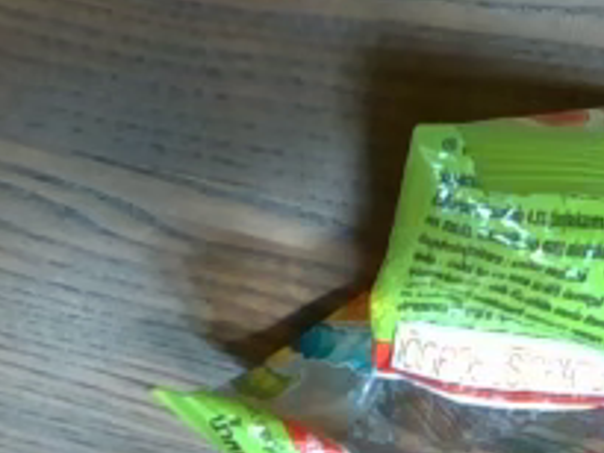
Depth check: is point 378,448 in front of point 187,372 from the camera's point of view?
Yes.
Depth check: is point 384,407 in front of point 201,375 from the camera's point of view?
Yes.
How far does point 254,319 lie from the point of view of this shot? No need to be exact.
23 cm.
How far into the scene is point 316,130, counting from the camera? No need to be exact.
21 cm.
